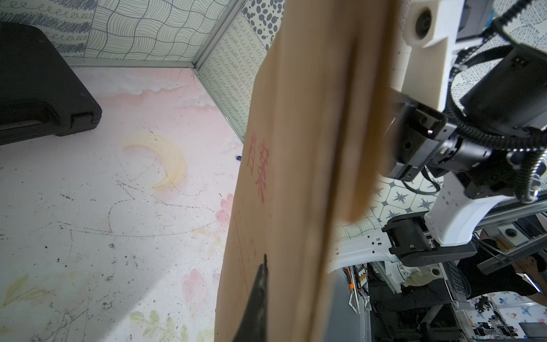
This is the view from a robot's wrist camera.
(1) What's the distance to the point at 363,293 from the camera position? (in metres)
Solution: 0.922 metres
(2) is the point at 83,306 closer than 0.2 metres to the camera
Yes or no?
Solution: no
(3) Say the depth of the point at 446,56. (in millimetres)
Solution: 165 millimetres
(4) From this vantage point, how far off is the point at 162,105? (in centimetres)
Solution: 57.5 centimetres
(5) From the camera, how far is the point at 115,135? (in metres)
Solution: 0.441 metres
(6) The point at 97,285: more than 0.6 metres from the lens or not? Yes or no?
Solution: no
